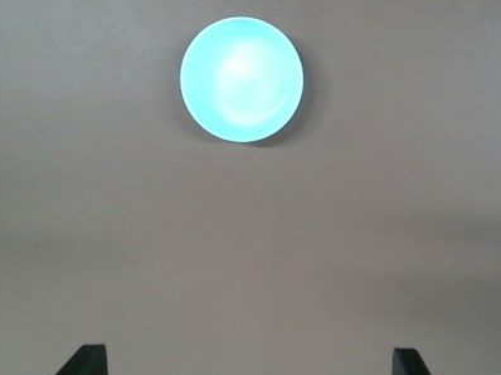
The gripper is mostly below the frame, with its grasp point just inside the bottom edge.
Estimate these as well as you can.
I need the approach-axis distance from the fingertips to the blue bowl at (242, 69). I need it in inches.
14 inches

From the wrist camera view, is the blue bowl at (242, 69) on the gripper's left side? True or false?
true

